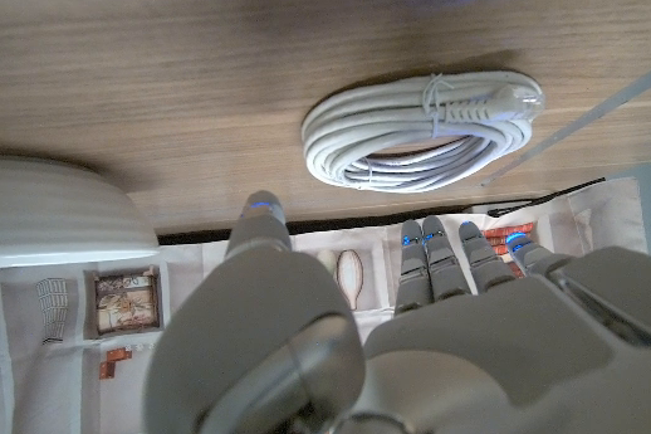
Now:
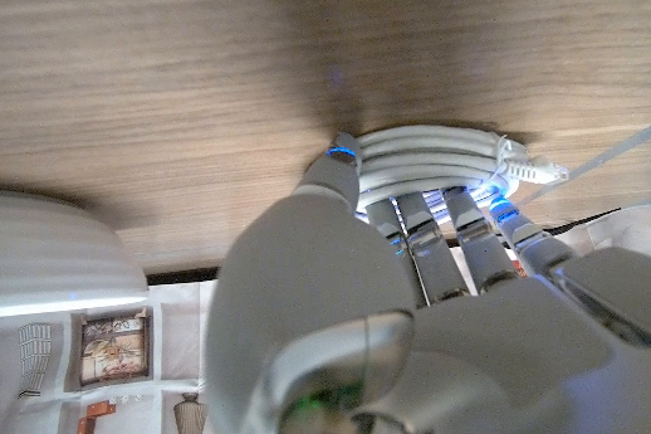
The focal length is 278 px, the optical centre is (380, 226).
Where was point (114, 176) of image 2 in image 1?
[126, 146]
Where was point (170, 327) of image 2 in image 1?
[176, 285]
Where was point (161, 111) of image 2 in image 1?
[166, 96]
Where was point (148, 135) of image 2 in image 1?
[155, 114]
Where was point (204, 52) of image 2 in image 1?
[200, 53]
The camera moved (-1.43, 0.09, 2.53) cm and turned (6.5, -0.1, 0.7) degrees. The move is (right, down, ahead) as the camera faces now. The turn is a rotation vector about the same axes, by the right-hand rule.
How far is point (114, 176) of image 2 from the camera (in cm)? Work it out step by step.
In image 1: (126, 146)
Lens distortion: small, but non-square pixels can throw off triangulation
Depth ≈ 12.9 cm
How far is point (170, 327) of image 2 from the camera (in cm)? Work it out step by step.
In image 1: (176, 285)
Lens distortion: small, but non-square pixels can throw off triangulation
Depth ≈ 58.5 cm
